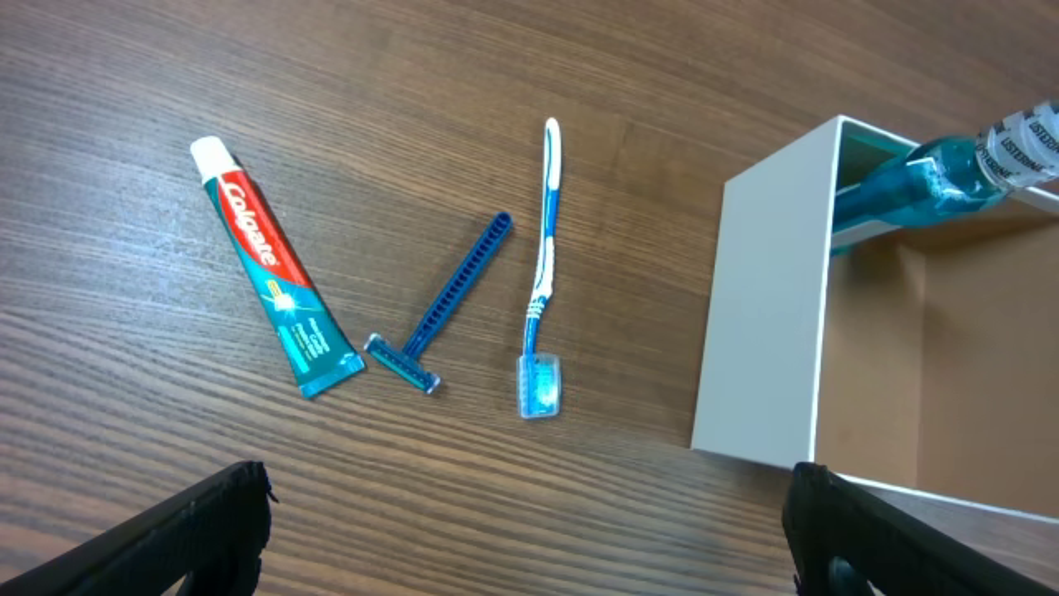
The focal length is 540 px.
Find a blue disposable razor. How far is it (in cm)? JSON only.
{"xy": [402, 361], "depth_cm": 29.4}
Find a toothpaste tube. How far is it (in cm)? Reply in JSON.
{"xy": [325, 358], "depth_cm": 28.5}
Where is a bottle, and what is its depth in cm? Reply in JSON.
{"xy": [943, 182], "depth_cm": 24.6}
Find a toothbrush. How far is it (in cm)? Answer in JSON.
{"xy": [538, 365], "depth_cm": 31.5}
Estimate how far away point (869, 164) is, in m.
0.311
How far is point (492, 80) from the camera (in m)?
0.345
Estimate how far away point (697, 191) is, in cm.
37.0
